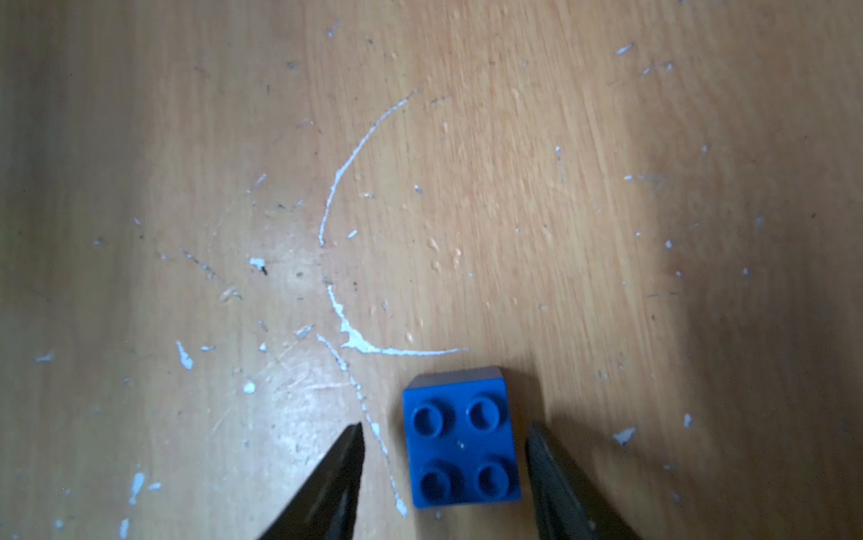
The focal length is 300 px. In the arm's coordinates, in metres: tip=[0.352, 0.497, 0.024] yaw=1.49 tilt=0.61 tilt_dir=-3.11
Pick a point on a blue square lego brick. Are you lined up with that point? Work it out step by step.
Blue square lego brick: pixel (460, 449)
Where the gripper would land if lowered straight down: (438, 440)
Offset right in the image ~ 0.006 m
Offset up in the image ~ 0.000 m
Image right, in the arm's axes = (cos(yaw), sin(yaw)) = (cos(1.49), sin(1.49)) = (0.081, 0.997)
Image up, in the arm's axes = (-sin(yaw), cos(yaw)) = (-0.997, 0.081)
Move = offset right * image right + offset up * image up = 0.006 * (0.081, 0.997) + 0.000 * (-0.997, 0.081) = (0.000, 0.006) m
Target = tip + move = (0.352, 0.497) + (0.000, 0.006) = (0.352, 0.503) m
Length of the move = sqrt(0.000**2 + 0.006**2) = 0.006 m
Lined up (within 0.02 m)? 0.006 < 0.02, so yes
